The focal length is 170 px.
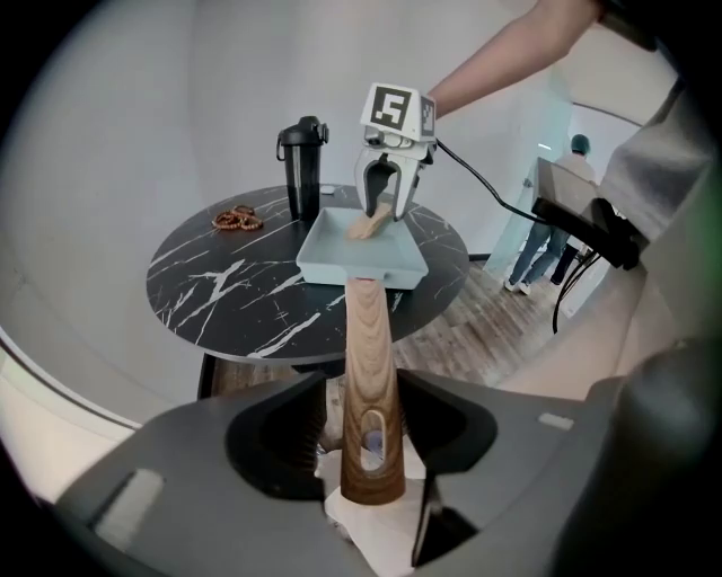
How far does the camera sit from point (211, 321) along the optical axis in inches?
6.12

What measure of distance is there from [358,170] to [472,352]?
1.082 m

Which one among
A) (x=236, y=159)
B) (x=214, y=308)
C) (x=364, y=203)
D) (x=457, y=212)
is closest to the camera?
(x=214, y=308)

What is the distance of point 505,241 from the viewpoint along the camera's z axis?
4.547ft

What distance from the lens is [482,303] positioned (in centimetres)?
117.1

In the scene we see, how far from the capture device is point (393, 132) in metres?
0.173

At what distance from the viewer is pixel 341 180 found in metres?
0.874

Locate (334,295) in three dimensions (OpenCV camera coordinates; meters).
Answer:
(-0.032, 0.010, 0.204)

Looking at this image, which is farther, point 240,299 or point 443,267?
point 443,267

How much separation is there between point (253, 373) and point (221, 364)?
20.2 cm

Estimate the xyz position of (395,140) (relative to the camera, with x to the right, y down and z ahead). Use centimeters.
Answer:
(4.8, -20.6, 18.9)

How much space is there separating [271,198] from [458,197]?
4.144 ft

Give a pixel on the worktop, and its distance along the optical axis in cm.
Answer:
[226,282], 20.2 cm

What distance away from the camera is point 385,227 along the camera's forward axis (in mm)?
319

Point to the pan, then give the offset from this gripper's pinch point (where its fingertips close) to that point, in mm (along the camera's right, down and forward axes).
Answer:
(359,250), offset (-10, -116, 169)

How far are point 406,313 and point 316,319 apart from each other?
10.3cm

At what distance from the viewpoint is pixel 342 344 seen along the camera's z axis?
0.159 m

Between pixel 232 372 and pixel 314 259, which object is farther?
pixel 232 372

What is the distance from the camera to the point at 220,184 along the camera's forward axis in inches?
27.42
